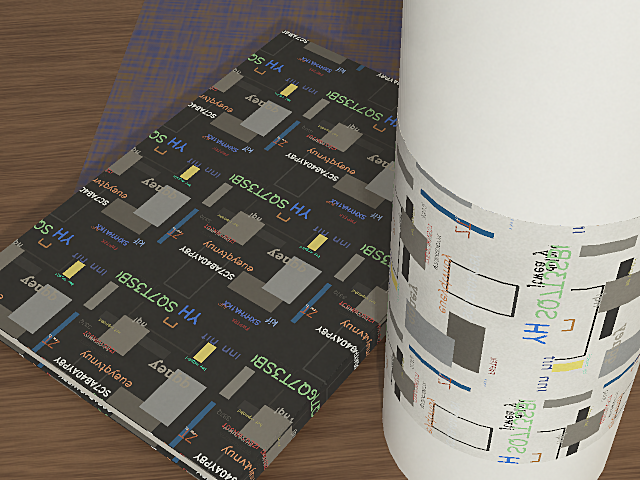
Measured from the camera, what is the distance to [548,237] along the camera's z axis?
284 millimetres

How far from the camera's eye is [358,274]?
0.459 meters

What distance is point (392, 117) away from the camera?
0.527 meters

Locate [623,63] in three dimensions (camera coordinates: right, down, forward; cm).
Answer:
(6.7, -3.9, 24.2)

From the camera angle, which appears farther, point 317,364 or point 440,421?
point 317,364

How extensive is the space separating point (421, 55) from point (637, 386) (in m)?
0.216

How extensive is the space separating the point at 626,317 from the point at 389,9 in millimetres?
330

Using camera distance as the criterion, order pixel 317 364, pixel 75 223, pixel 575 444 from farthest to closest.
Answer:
pixel 75 223 → pixel 317 364 → pixel 575 444

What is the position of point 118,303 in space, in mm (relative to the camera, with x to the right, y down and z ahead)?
(-83, 26, 450)

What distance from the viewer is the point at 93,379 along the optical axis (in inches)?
16.69

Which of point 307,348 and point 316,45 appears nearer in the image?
point 307,348

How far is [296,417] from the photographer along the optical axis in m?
0.412

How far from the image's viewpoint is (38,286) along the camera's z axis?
45.7 centimetres

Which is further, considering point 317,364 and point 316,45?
point 316,45

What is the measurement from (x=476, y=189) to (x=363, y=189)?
0.212 meters

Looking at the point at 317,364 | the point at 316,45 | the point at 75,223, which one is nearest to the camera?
the point at 317,364

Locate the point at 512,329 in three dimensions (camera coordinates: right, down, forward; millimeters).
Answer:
(55, 26, 314)

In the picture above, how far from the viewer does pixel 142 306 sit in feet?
1.471

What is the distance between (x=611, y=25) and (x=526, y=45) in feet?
0.063

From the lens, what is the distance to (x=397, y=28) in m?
0.595

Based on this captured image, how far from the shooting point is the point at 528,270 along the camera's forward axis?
295mm

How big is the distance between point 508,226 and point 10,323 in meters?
0.239

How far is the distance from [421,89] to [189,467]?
0.194 meters
